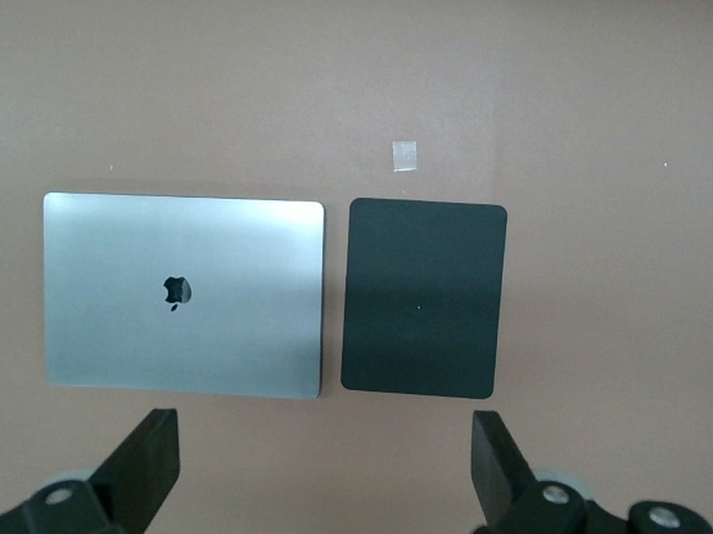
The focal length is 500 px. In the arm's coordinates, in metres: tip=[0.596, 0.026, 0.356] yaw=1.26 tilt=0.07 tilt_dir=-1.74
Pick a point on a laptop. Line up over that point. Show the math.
Laptop: at (183, 294)
Where the gripper would land: (371, 259)
Offset right in the image ≈ -0.200 m
Offset up in the image ≈ -0.035 m
Image right, in the arm's axes = (cos(yaw), sin(yaw)) = (cos(1.26), sin(1.26)) = (0.306, 0.952)
Image up, in the arm's axes = (-sin(yaw), cos(yaw)) = (-0.952, 0.306)
Move = offset right × image right + offset up × image up = -0.200 × (0.306, 0.952) + (-0.035) × (-0.952, 0.306) = (-0.028, -0.201) m
Goal = tip + move = (0.596, 0.026) + (-0.028, -0.201) = (0.568, -0.175) m
Length of the move = √((-0.028)² + (-0.201)²) = 0.203 m
Lined up before moving (within 0.02 m)? 0.203 ≥ 0.02, so no
